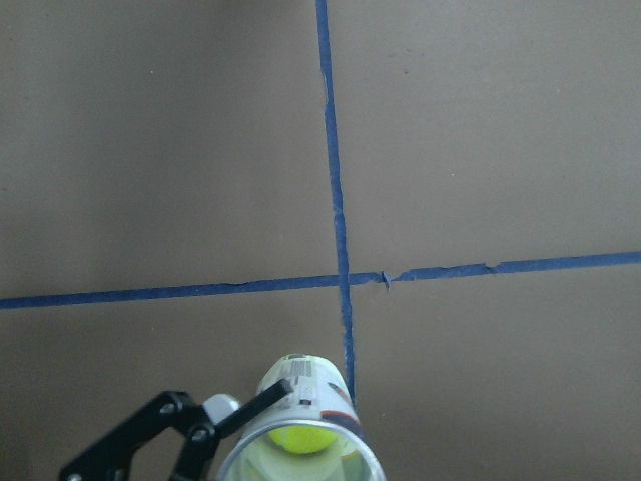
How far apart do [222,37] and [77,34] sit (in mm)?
147

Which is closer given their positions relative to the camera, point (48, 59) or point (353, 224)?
point (353, 224)

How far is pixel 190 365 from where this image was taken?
1.366 ft

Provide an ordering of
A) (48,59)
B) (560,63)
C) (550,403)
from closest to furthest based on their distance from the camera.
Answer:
(550,403) < (560,63) < (48,59)

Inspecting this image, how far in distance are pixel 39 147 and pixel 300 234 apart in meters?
0.27

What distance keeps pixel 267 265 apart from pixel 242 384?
0.354 ft

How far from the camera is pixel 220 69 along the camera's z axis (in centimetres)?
44.2

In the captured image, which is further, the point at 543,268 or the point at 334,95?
the point at 334,95

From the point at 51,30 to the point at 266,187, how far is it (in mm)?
272

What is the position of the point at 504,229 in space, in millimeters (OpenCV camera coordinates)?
(161, -8, 409)

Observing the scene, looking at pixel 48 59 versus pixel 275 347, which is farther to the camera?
pixel 48 59

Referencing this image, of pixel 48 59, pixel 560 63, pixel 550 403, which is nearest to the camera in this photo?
pixel 550 403

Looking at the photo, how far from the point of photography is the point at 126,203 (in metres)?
0.44

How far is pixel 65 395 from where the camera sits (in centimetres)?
42.2

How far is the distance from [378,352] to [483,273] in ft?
0.38

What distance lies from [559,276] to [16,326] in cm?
49.5

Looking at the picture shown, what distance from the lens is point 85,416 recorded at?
0.42 meters

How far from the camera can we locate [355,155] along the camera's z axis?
0.42 meters

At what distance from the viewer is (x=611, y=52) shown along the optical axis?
41.7 cm

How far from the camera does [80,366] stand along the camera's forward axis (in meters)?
0.42

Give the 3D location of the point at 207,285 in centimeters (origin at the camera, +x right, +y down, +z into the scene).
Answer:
(-10.4, 4.2, 42.3)

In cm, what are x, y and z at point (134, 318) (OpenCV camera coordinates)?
(-17.1, 7.3, 42.5)

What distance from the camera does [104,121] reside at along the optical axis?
0.45 meters
